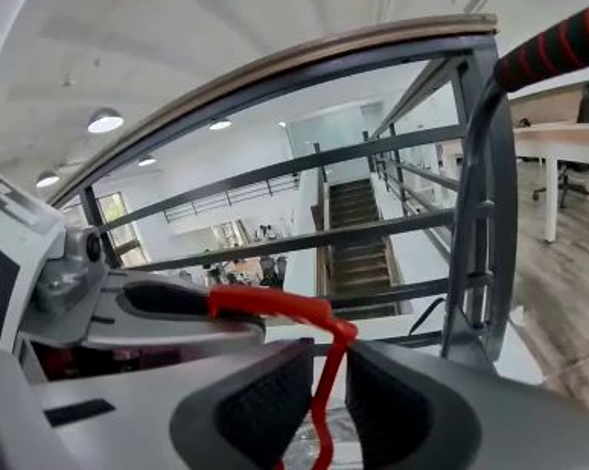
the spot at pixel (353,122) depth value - 6.3 metres
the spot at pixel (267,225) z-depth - 7.5 metres
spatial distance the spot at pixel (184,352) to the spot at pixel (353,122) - 7.3 metres
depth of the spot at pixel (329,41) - 0.4 metres
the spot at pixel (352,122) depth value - 6.3 metres
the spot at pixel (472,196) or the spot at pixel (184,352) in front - the spot at pixel (184,352)
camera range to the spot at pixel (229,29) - 3.4 metres
